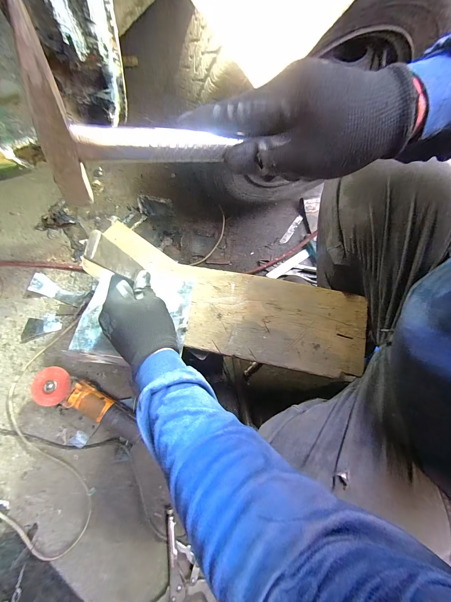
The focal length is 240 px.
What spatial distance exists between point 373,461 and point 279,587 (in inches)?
7.07

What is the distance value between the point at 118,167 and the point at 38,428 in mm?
833

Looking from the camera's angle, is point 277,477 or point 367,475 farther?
point 367,475

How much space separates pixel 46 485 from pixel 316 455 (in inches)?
27.63

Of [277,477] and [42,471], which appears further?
[42,471]

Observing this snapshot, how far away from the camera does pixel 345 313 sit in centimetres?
44.2

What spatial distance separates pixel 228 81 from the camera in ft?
1.095

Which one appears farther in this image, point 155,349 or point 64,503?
point 64,503

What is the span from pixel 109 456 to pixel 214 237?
68.1cm

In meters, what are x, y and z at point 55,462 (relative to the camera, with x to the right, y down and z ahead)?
(-0.433, 0.412, 0.607)

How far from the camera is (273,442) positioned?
0.302 m

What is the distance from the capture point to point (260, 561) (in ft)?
0.502

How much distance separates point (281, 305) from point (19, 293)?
0.762m

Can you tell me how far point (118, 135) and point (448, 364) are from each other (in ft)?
1.124

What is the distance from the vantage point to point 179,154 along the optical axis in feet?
0.661

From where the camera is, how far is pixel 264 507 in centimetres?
17.5

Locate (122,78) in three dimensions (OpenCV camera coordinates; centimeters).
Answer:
(-14.8, -31.8, 34.1)

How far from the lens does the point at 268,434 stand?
316mm

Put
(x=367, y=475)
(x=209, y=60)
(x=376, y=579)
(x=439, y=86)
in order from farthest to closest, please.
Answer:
(x=209, y=60), (x=367, y=475), (x=439, y=86), (x=376, y=579)

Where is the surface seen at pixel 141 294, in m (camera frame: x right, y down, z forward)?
(-0.121, -0.010, 0.342)

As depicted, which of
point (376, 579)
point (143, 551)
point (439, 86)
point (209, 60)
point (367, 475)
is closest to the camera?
point (376, 579)

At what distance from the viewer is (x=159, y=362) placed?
0.916 ft

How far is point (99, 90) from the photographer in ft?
1.009
